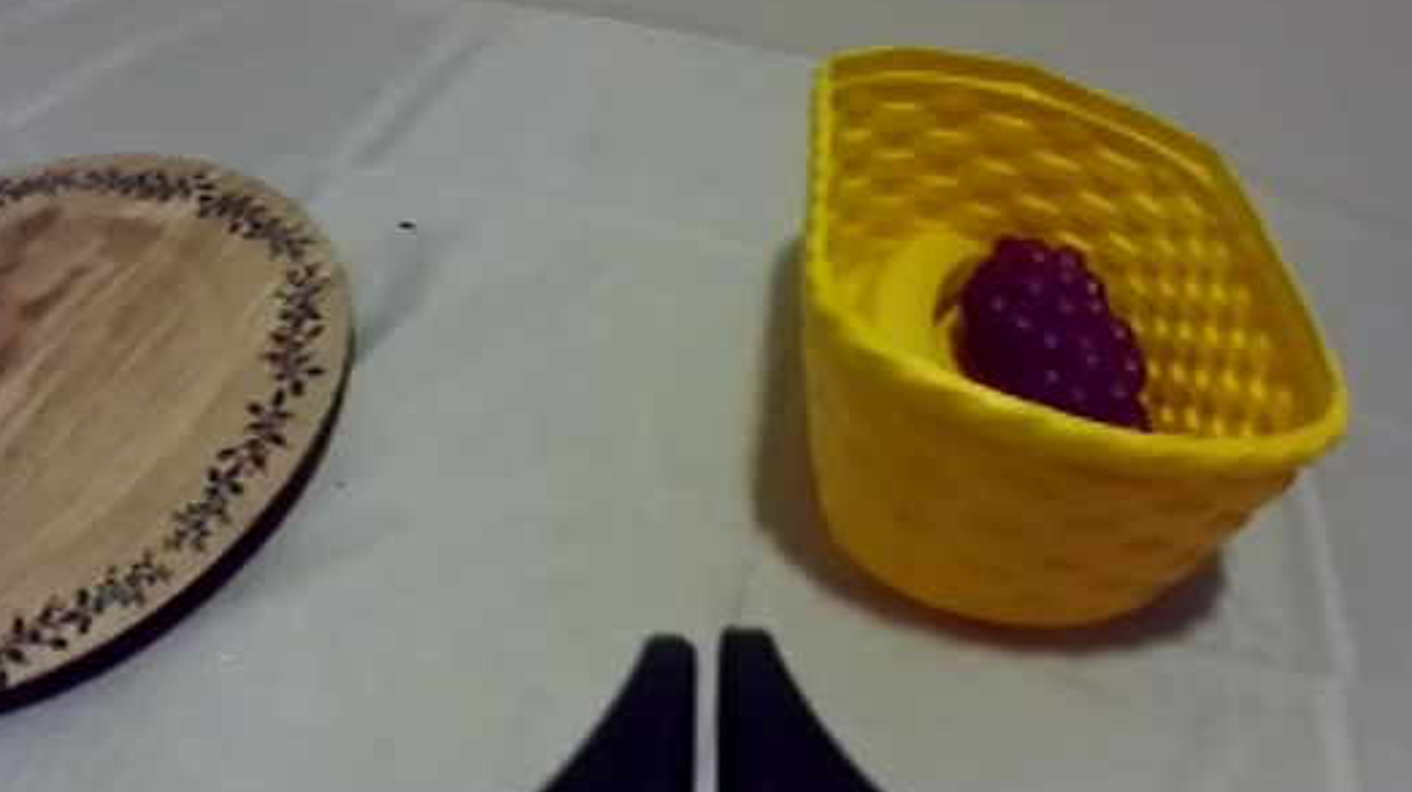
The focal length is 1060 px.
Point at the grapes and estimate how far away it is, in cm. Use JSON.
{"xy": [1048, 325], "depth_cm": 39.2}
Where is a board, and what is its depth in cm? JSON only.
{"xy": [79, 377], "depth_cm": 34.4}
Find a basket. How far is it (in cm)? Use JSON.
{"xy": [1004, 512], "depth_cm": 28.8}
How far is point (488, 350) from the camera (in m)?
0.39
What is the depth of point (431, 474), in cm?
34.6
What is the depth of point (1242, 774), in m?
0.31
